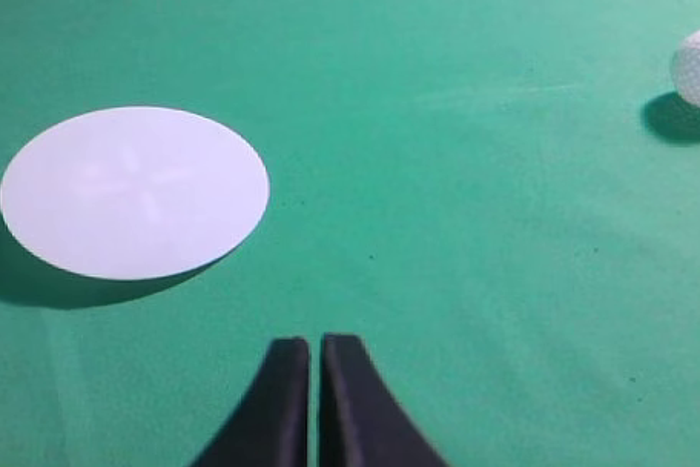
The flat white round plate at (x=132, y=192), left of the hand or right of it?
Left.

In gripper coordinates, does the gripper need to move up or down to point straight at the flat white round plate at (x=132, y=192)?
Down.

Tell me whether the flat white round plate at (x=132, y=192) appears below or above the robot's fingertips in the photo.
Above.

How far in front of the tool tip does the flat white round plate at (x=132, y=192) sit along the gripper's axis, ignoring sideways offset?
Roughly 8.6 inches.

